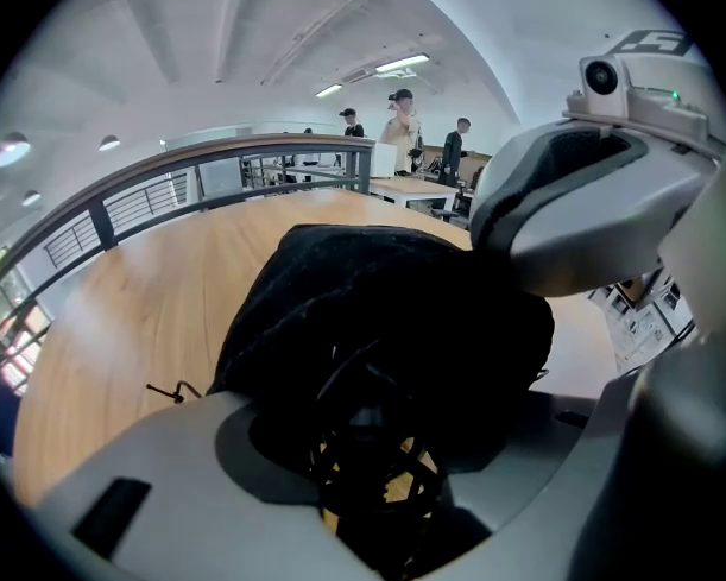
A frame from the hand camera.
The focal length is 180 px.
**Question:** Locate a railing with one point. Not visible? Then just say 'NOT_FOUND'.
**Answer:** column 216, row 170

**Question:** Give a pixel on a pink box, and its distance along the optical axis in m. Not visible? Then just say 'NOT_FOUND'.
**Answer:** NOT_FOUND

